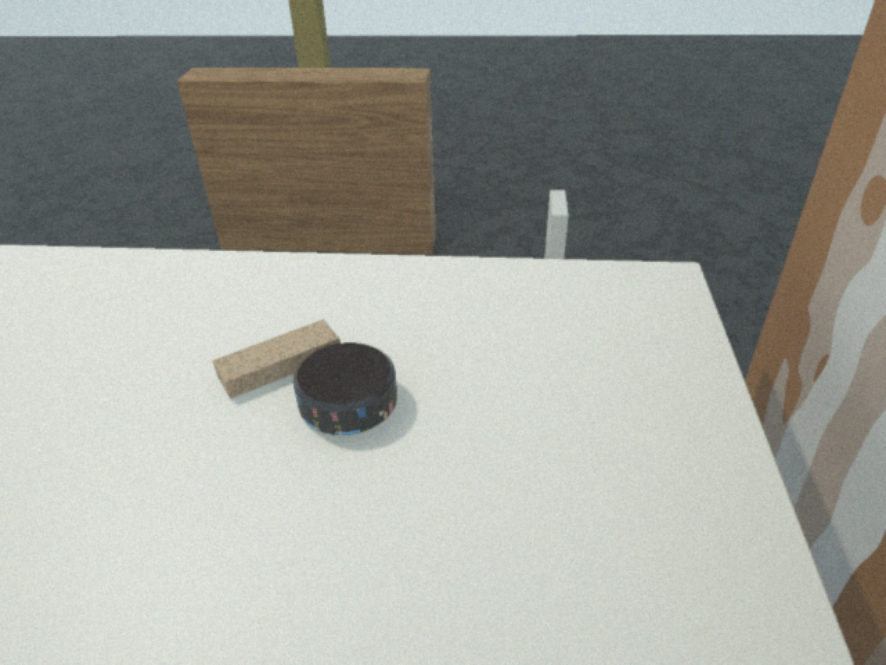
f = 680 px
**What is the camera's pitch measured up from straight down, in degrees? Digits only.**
52

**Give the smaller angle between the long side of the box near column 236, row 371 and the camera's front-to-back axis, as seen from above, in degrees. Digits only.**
59

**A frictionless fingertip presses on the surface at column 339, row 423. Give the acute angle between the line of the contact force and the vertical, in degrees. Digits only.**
90

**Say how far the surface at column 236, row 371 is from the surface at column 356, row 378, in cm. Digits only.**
11

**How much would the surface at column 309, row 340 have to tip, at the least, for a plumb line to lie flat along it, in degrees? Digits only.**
89

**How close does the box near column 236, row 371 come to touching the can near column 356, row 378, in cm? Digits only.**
2

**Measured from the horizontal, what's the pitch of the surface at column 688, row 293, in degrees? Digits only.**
0

